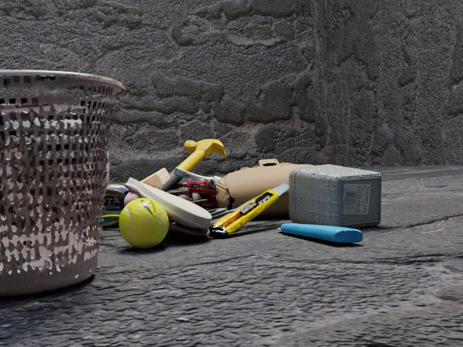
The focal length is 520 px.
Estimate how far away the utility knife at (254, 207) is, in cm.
78.2
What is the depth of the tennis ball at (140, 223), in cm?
67.9
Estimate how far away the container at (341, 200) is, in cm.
78.1
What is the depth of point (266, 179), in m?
0.904
